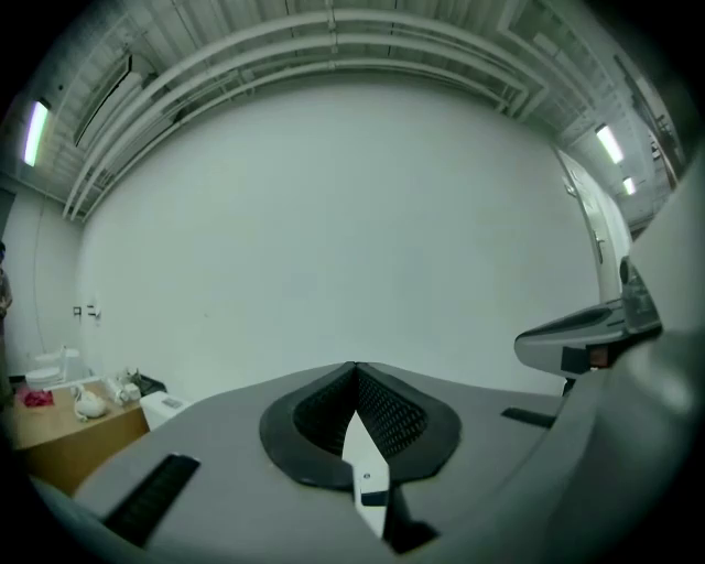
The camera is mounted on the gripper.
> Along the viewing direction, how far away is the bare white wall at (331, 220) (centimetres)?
58.6 cm.
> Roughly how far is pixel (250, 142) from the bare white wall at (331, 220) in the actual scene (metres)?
0.669 m.
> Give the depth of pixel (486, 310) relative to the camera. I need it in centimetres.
54.9 cm.
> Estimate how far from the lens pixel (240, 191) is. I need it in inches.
23.6 in.
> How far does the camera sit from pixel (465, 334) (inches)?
21.2 in.
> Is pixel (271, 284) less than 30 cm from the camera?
No.
